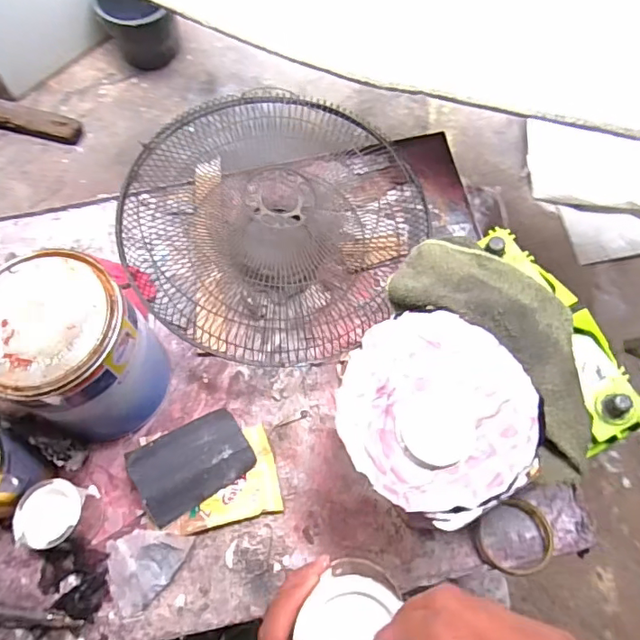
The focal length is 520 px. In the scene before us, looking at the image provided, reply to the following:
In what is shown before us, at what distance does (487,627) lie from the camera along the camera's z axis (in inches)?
9.59

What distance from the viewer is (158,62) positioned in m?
1.822

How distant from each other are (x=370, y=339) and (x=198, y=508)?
338mm

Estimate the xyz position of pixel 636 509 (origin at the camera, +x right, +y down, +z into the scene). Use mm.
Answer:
(769, 460, 1309)

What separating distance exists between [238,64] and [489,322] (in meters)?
1.662

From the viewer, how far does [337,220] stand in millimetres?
795

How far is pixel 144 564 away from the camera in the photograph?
0.606m

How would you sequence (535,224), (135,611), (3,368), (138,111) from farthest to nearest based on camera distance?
(138,111), (535,224), (135,611), (3,368)

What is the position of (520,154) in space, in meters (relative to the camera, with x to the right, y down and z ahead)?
(0.639, -0.530, 1.666)

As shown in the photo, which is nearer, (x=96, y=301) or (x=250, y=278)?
(x=96, y=301)

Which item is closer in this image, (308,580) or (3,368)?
(308,580)

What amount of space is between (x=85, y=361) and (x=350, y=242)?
1.363 ft

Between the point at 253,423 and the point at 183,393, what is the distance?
106 mm

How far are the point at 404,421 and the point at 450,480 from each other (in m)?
0.056

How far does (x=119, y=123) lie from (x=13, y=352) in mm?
1505

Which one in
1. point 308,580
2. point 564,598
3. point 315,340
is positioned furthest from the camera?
point 564,598

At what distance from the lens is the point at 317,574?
1.187ft

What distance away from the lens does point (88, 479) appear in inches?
26.06

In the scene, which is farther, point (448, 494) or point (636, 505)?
point (636, 505)

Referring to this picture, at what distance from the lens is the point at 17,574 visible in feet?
2.044

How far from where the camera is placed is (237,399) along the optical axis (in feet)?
2.287

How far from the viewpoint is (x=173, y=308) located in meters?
0.716

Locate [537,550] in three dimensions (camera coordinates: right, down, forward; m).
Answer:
(0.254, 0.269, 0.628)
